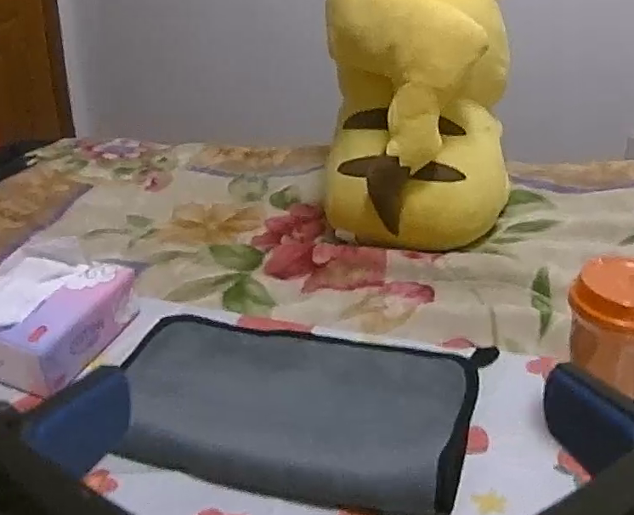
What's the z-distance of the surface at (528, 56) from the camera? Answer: 1594 mm
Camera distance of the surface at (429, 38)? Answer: 660 mm
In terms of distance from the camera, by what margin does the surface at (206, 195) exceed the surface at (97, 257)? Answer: 185 mm
